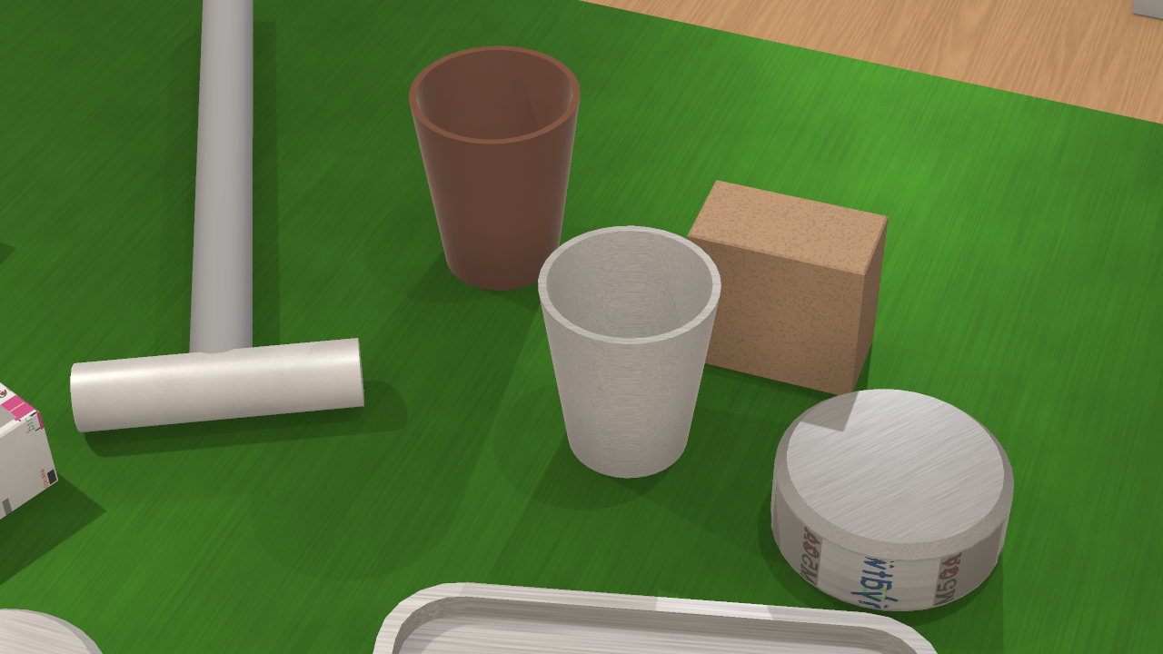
<question>If you measured straight from the box at (791, 285) to the cup at (629, 379) with a ruler, what would you get?
a: 47 centimeters
b: 15 centimeters
c: 27 centimeters
d: 9 centimeters</question>
<answer>d</answer>
<question>The spot at pixel (817, 306) from the can at (890, 500), distance?
a: 15 centimeters
b: 10 centimeters</question>
<answer>b</answer>
<question>Let me know the depth of the spot at pixel (437, 165).
a: 78 centimeters
b: 45 centimeters</question>
<answer>a</answer>
<question>Tell me how far into the scene the cup at (629, 379) sits, measured from the camera.
a: 145 centimeters
b: 69 centimeters</question>
<answer>b</answer>
<question>Can you tell how far the box at (791, 285) is from the camera?
a: 107 centimeters
b: 51 centimeters
c: 74 centimeters
d: 155 centimeters</question>
<answer>c</answer>
<question>Can you estimate how far the spot at pixel (30, 512) is from the spot at pixel (542, 56)?
a: 92 centimeters
b: 170 centimeters
c: 27 centimeters
d: 50 centimeters</question>
<answer>c</answer>
<question>Tell me how much more distant the spot at pixel (551, 84) is than the spot at pixel (855, 590).
a: 12 centimeters
b: 3 centimeters
c: 6 centimeters</question>
<answer>a</answer>
<question>I need the actual distance from the spot at pixel (989, 466) to the spot at pixel (437, 165), not the on-screen one.
a: 52 centimeters
b: 25 centimeters
c: 107 centimeters</question>
<answer>b</answer>
